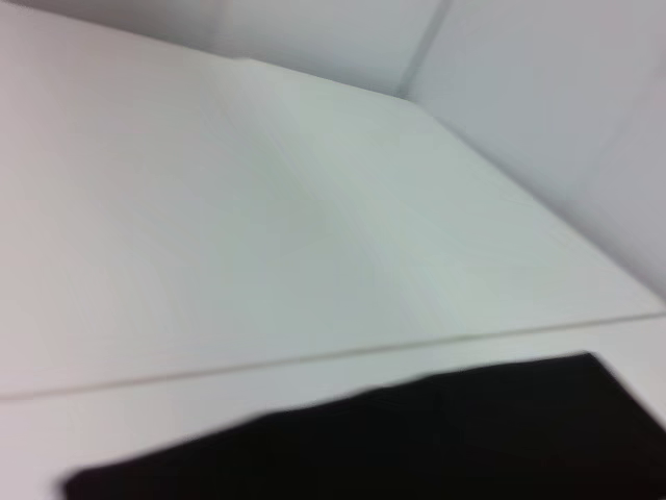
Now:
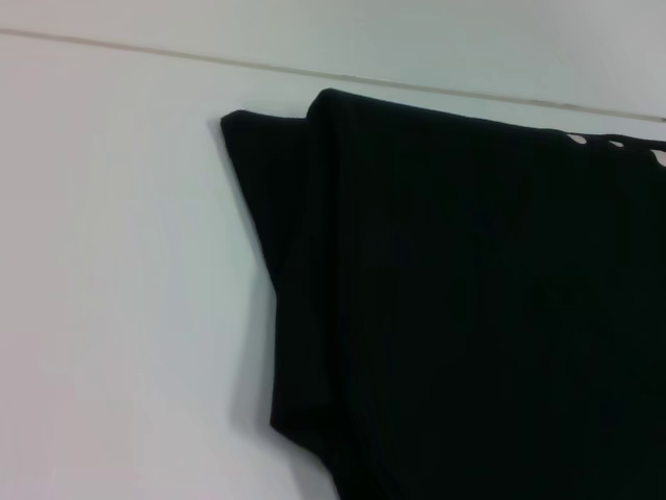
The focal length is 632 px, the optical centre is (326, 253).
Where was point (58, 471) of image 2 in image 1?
out of view
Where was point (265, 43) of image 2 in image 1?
[93, 356]
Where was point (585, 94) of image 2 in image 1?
[392, 328]
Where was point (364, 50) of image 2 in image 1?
[191, 337]
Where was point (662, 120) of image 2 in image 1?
[460, 337]
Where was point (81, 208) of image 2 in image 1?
out of view
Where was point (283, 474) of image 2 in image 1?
out of view
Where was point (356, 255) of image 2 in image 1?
out of view
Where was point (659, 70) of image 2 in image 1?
[452, 286]
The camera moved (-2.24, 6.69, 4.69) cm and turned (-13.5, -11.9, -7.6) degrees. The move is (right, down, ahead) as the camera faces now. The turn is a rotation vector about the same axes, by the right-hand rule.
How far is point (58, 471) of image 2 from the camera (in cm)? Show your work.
Match in image 1: out of view, so can't triangulate
Depth ≈ 17.6 cm
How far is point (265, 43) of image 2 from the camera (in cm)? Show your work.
Match in image 1: (93, 356)
Lens distortion: small
Corrected for the turn = (93, 356) rotated by (13.5, 11.9, 7.6) degrees = (233, 183)
Shift in y = 183 - 43 = 140 px
Pixels from centre = 183 - 253 = -70 px
Depth = (focal length * move down - pixels from centre * move ahead) / shift = (632 * 6.69 - (-70) * 4.69) / 140 = (4228.08 - (-328.3)) / 140 = 4556.38 / 140 = 32.5 cm
